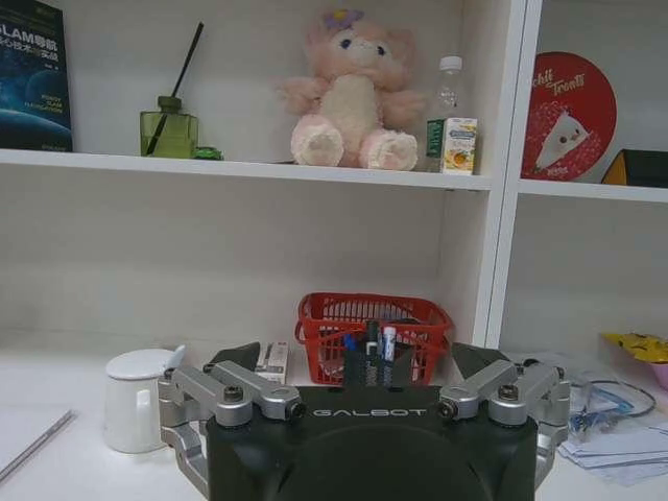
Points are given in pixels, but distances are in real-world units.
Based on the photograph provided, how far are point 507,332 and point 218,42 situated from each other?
0.752 metres

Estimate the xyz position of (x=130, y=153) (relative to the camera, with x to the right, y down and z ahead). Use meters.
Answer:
(-0.340, -0.172, 0.681)

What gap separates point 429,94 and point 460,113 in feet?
0.472

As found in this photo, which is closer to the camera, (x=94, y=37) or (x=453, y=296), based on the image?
(x=453, y=296)

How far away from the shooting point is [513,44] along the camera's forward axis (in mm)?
496

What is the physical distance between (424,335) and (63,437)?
48.9 centimetres

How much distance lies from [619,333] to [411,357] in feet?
1.689

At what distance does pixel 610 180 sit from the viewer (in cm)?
68.7

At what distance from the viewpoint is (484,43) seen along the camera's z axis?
57.4 cm

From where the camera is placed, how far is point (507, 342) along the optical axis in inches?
31.32

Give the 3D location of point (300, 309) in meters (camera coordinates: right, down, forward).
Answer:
(-0.057, 0.084, 0.660)

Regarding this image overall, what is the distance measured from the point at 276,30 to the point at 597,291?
2.493 feet

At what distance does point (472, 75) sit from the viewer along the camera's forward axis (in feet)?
2.033

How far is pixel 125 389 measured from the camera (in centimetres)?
44.8

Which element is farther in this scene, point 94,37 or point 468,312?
point 94,37

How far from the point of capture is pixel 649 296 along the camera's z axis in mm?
782

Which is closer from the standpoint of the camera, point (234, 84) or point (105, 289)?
point (234, 84)

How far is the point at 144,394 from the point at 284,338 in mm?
366

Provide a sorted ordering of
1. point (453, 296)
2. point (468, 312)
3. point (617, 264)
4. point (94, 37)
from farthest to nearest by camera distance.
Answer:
point (617, 264)
point (94, 37)
point (453, 296)
point (468, 312)

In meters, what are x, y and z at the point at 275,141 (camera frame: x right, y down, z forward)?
(-0.109, -0.208, 0.739)

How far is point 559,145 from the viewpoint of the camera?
664 millimetres

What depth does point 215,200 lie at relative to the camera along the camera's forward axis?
0.756 m

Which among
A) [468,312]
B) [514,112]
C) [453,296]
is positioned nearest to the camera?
[514,112]
